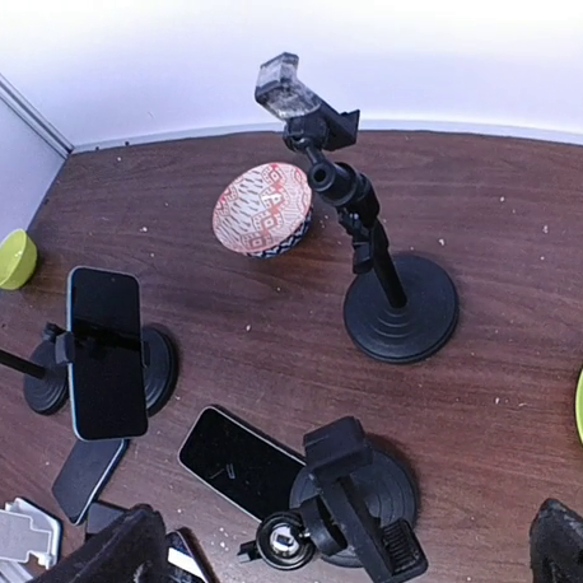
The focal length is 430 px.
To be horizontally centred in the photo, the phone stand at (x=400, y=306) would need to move left.
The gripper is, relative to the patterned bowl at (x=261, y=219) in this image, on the right.
